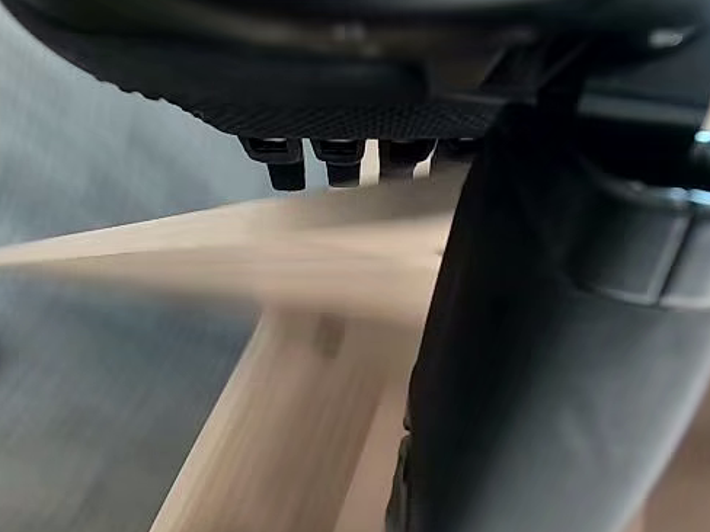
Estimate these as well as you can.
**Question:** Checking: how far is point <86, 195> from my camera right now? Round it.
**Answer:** 0.62 m.

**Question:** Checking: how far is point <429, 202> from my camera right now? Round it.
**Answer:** 0.11 m.

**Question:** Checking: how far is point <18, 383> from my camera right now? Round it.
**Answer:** 0.57 m.

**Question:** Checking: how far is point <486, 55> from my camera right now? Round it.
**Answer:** 0.05 m.

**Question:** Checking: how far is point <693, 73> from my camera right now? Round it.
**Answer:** 0.05 m.

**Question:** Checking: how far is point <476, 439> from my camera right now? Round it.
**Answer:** 0.06 m.

